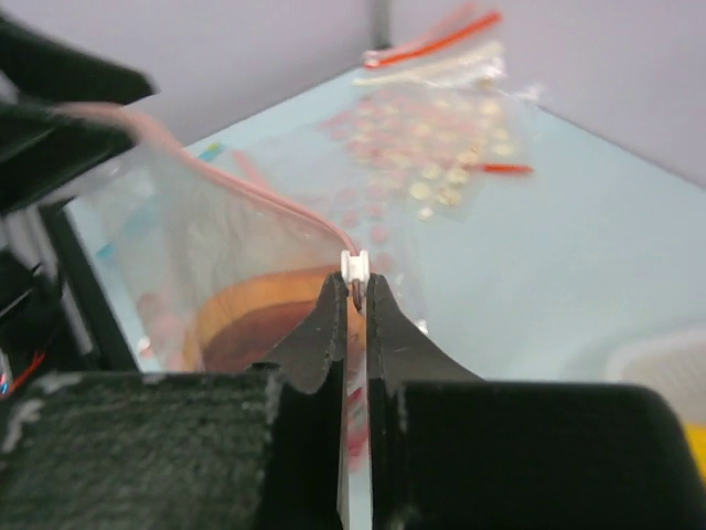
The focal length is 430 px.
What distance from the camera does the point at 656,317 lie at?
434 mm

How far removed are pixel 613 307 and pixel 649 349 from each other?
52mm

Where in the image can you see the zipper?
(237, 182)

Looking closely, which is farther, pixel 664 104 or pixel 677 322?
pixel 664 104

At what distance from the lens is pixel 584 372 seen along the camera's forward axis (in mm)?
410

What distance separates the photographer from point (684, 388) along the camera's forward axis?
0.387 m

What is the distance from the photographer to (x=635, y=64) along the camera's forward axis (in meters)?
0.535

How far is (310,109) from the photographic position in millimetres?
738

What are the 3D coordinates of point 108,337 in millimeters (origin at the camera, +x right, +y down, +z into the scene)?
(-296, 83, 508)

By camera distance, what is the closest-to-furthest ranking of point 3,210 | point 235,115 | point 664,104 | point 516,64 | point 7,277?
point 3,210 < point 7,277 < point 664,104 < point 516,64 < point 235,115

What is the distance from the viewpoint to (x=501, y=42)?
0.670 metres

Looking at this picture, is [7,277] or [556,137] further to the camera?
[556,137]

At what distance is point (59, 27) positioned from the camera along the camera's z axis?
58.7 centimetres

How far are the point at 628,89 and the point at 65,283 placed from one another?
78.2 centimetres

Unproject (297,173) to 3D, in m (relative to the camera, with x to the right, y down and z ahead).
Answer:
(-0.090, -0.138, 0.638)

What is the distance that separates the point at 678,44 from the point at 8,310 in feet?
2.574

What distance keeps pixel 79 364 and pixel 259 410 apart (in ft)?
1.812

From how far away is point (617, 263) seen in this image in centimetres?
47.9
